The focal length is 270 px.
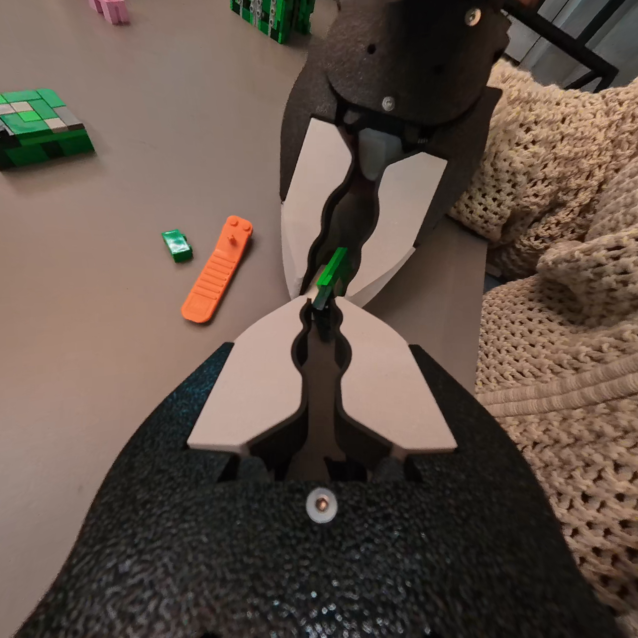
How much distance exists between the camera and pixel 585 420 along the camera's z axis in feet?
0.405

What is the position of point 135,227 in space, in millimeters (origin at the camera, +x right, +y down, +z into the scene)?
(-107, -54, 156)

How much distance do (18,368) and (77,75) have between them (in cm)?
21.1

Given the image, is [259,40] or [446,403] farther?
[259,40]

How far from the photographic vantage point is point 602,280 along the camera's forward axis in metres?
0.143

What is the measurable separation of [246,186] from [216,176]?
0.021 metres

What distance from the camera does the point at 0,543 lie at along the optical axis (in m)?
0.093

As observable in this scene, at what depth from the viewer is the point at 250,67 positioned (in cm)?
25.7

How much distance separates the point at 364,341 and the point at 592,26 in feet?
10.038

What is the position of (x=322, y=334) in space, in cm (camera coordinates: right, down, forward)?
(0.2, 0.9, 16.2)

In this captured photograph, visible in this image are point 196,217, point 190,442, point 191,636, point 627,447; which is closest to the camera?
point 191,636

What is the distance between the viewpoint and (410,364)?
0.087 metres

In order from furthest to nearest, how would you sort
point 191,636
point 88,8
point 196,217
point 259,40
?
point 259,40 > point 88,8 > point 196,217 > point 191,636

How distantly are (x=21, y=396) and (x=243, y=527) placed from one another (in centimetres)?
12.7

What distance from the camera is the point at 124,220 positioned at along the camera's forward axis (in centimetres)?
15.6

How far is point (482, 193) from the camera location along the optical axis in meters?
0.228

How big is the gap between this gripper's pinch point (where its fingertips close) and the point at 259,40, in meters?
0.322

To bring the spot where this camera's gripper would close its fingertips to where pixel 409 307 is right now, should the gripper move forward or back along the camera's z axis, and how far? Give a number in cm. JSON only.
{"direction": "forward", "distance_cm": 5.0}

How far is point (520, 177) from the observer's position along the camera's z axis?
0.212 m

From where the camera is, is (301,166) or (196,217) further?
(196,217)

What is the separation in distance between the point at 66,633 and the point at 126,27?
0.369m

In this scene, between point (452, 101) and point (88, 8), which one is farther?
point (88, 8)

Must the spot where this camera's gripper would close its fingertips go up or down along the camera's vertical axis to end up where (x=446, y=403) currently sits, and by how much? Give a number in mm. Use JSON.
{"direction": "down", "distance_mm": 33}

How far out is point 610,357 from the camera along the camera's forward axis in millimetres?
124

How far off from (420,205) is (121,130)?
0.667ft

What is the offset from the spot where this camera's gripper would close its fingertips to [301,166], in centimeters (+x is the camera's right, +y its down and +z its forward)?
(-1.0, -6.7, -1.0)

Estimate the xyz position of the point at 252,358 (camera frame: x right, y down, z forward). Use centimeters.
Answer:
(-2.2, 1.3, 8.9)
